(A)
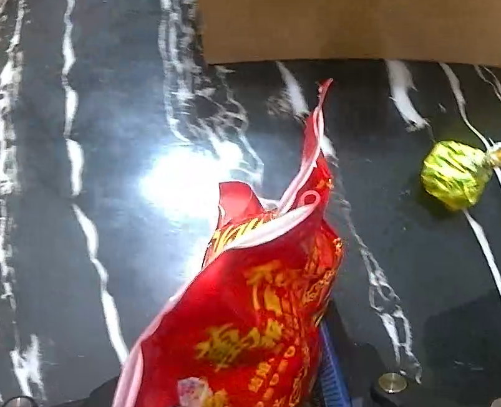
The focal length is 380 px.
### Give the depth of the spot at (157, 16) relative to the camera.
176 mm

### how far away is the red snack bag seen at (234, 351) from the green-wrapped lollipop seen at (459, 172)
107 mm

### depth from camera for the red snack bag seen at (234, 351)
70 mm

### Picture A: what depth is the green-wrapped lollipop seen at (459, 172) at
128 mm

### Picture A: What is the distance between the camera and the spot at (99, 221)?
139 mm

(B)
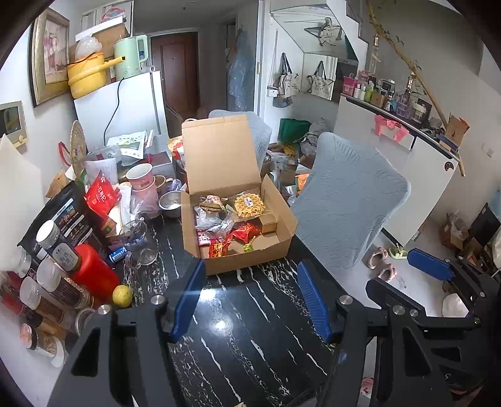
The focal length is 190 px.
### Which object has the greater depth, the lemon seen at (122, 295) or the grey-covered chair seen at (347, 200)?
the grey-covered chair

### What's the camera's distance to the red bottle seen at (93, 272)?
312 mm

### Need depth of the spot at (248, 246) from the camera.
506 mm

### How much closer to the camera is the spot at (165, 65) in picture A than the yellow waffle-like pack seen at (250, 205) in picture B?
395 mm

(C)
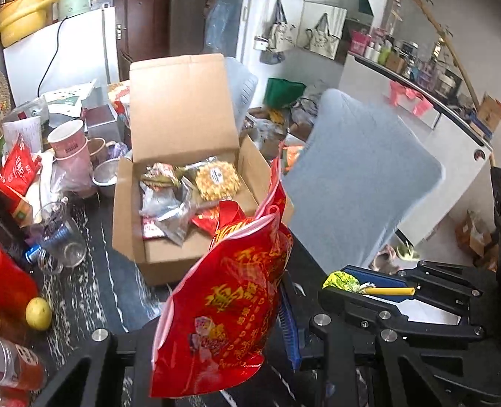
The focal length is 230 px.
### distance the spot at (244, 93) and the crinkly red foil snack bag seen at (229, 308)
603 mm

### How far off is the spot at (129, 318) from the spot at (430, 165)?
751 mm

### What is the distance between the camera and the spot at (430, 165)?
460 mm

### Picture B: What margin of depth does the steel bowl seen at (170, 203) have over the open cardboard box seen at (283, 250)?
141 mm

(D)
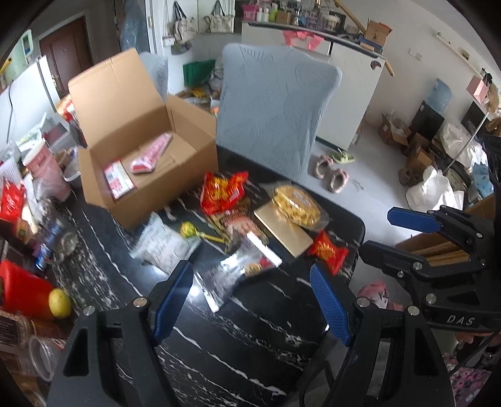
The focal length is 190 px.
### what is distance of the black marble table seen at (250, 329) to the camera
250 mm

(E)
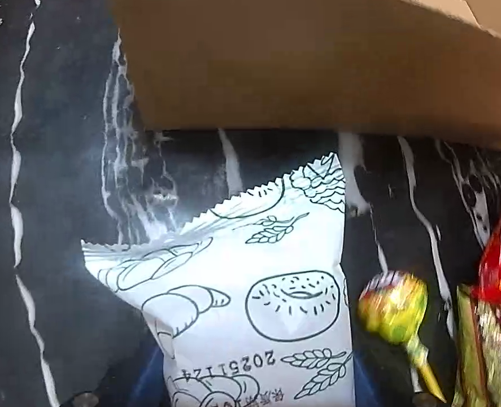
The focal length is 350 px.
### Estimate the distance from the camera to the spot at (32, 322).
114 mm

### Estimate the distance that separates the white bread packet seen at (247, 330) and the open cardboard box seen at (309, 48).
82 mm

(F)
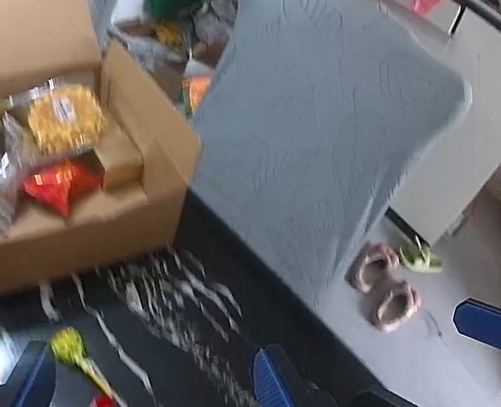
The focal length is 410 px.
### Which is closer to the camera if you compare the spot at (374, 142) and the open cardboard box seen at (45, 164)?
the open cardboard box seen at (45, 164)

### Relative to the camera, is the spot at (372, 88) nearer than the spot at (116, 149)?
no

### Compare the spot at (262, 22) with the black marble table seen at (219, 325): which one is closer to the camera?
the black marble table seen at (219, 325)

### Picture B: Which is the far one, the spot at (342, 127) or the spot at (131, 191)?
the spot at (342, 127)

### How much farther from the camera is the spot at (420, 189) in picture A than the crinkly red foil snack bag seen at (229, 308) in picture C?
74 mm

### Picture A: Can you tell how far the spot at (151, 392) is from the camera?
61 mm

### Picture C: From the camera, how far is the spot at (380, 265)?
1261 mm

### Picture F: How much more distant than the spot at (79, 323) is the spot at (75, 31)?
118 mm

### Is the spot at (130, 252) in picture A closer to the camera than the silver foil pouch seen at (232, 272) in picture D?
yes

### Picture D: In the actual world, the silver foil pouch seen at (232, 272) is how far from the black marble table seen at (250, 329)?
96 mm

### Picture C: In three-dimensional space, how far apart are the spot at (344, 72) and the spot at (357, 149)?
1168 mm

